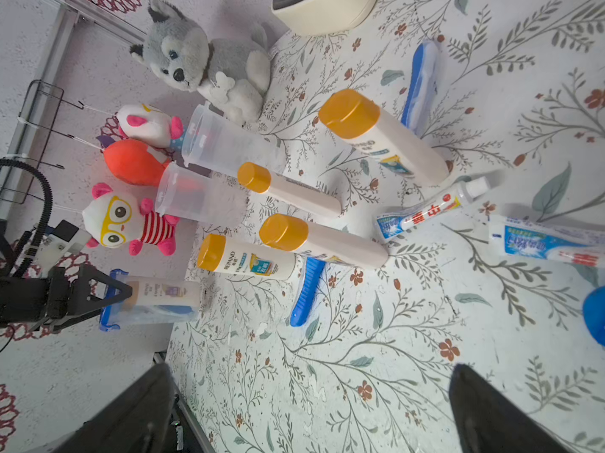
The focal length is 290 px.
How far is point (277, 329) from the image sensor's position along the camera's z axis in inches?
15.10

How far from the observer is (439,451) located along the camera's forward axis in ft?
0.66

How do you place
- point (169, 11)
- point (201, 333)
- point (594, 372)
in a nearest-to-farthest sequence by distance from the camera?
point (594, 372)
point (169, 11)
point (201, 333)

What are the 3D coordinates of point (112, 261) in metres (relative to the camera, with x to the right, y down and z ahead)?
(-0.460, 0.078, 0.705)

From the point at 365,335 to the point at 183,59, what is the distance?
1.619 feet

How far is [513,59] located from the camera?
21.6 centimetres

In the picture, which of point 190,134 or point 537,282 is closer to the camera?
point 537,282

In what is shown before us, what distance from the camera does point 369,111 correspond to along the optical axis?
0.571ft

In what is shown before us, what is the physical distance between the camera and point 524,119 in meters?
0.20

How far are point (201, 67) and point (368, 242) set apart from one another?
441mm

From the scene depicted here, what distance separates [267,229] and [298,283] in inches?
6.44

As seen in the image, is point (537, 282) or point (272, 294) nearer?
point (537, 282)

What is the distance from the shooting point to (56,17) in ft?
2.12

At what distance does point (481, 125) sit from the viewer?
22.6cm

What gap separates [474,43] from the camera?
24.5cm

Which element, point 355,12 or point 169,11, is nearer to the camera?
point 355,12

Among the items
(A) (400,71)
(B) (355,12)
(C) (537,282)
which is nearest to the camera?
(C) (537,282)

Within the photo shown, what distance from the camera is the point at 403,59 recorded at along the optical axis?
309mm

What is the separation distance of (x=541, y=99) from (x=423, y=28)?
0.511 ft

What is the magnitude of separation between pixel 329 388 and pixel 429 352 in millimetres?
118

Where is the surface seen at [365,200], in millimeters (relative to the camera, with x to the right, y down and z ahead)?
(69, -27, 309)

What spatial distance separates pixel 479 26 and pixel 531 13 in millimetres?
41

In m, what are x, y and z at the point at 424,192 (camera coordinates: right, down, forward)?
(0.111, -0.029, 0.254)
